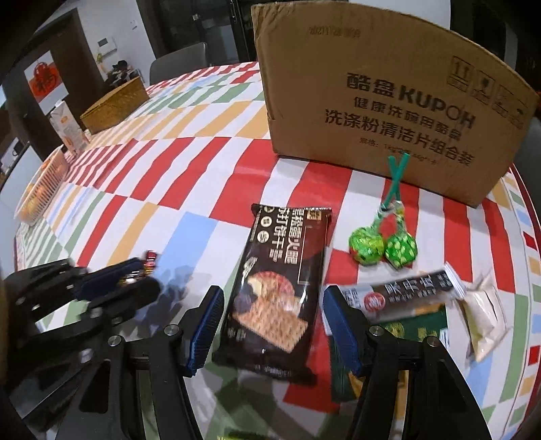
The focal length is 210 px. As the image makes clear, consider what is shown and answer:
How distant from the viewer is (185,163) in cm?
22.4

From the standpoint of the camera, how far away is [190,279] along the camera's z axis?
14.9 cm

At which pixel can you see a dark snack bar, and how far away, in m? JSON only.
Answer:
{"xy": [405, 298], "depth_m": 0.105}

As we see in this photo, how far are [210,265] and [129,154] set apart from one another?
0.918ft

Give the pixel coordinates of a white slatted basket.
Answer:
(40, 190)

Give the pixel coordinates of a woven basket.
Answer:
[115, 105]

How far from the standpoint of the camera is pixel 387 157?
151 millimetres

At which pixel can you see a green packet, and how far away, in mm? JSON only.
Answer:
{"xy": [422, 328], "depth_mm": 97}

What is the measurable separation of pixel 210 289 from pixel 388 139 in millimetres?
168

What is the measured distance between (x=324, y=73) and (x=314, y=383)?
0.665ft

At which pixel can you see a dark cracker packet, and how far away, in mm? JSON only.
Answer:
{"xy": [277, 291], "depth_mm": 121}

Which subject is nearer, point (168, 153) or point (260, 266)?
point (260, 266)

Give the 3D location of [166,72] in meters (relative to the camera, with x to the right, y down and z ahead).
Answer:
(-0.451, -0.676, 0.595)

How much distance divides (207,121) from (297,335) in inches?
11.99

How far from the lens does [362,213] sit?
0.517ft

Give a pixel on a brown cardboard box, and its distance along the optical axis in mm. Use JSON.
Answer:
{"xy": [389, 102], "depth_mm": 109}

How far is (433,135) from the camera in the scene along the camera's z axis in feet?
0.365

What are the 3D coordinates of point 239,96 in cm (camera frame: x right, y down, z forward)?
(-6.1, -24.3, 31.2)

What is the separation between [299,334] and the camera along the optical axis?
0.107 meters

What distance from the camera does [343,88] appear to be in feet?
0.379

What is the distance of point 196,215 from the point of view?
179mm

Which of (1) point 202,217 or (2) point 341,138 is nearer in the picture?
(2) point 341,138

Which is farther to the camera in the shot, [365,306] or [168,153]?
[168,153]
